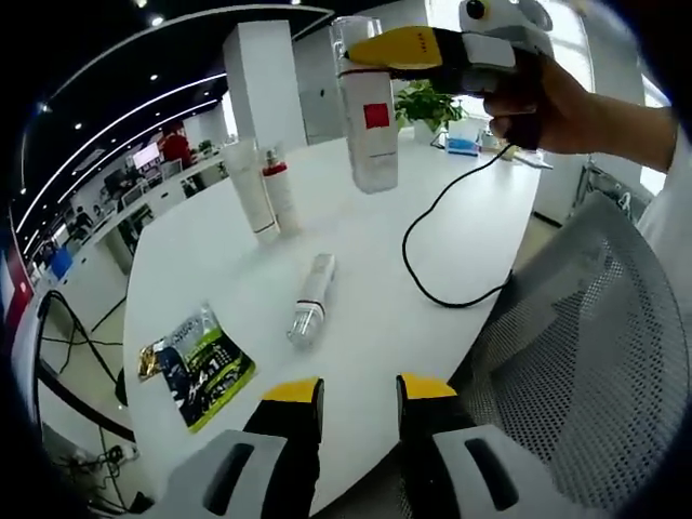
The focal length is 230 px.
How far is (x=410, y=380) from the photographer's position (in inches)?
3.91

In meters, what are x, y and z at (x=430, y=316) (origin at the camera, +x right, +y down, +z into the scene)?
(0.080, 0.046, 0.236)

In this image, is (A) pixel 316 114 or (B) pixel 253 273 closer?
(B) pixel 253 273

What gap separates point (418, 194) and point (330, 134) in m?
3.102

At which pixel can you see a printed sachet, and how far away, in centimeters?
[197,366], 20.4 centimeters

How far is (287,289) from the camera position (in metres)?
0.292

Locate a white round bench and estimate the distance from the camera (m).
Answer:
(455,195), 0.461 m

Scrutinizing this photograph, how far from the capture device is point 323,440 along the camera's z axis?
151 mm

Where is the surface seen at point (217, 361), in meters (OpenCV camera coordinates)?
(-0.156, 0.099, 0.209)

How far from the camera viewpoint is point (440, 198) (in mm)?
453

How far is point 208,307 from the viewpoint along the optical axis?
0.279m

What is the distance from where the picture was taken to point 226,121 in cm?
412.2

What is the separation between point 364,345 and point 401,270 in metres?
0.117

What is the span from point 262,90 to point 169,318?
2.790 m

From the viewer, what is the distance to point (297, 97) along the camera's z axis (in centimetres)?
219.4

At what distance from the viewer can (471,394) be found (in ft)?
0.549

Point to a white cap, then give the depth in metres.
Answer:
(311,301), 0.234 metres

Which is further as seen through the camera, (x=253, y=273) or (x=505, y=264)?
(x=253, y=273)

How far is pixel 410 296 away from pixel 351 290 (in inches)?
2.78

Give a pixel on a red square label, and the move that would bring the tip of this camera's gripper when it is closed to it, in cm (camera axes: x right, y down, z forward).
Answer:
(368, 118), offset (0.9, -13.9, -1.6)

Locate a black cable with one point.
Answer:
(404, 254)

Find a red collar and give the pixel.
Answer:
(275,170)

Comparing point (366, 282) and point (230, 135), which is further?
point (230, 135)
